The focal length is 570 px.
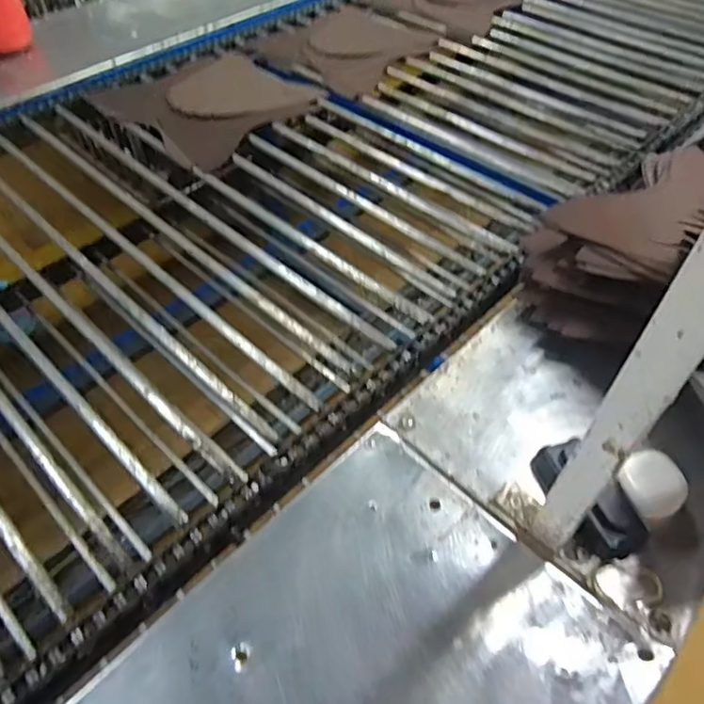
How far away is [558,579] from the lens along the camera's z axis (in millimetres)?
467

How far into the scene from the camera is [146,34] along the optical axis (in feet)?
3.73

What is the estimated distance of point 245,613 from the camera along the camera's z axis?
451 millimetres

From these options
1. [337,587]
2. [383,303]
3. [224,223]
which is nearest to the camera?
[337,587]

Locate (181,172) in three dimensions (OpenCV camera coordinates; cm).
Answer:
(-25.9, -27.2, 86.8)

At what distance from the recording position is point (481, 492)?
1.698 ft

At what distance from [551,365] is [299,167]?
1.634ft

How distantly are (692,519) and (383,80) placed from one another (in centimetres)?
89.8

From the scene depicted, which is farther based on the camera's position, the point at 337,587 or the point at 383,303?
the point at 383,303

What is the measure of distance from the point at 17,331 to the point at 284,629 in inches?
18.08

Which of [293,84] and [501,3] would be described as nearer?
[293,84]

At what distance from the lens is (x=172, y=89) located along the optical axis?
1011mm

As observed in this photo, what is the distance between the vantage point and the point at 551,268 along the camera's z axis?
626 millimetres

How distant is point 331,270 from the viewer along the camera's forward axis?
0.72m

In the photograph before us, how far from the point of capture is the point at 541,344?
0.63 metres

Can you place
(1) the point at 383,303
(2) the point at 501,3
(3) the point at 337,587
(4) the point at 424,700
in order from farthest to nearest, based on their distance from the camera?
1. (2) the point at 501,3
2. (1) the point at 383,303
3. (3) the point at 337,587
4. (4) the point at 424,700

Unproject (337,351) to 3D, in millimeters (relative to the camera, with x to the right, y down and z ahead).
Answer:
(-16, -1, 642)

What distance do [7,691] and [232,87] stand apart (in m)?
0.93

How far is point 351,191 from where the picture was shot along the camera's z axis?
2.734 feet

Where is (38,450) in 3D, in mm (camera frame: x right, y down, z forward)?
(-309, 97, 562)

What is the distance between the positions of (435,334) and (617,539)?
0.28m

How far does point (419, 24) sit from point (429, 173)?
0.56 meters

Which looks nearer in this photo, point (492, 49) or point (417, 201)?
point (417, 201)
